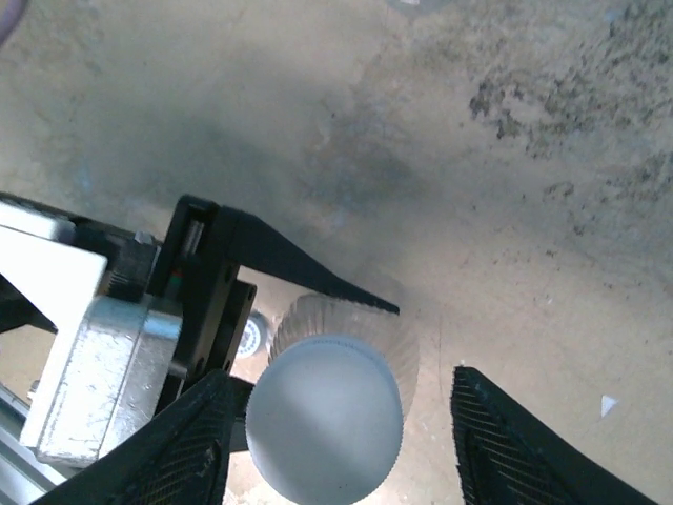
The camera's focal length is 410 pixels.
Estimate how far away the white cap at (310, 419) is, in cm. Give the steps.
Physical size: about 3.8 cm
Edges: (246, 419), (403, 419)
Size in pixels = 403 - 246 = 157 px
Depth = focal length * physical size / size in pixels = 410 * 3.8 / 157 = 9.9 cm
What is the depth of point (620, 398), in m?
0.274
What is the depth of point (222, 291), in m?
0.170
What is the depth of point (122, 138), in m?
0.351
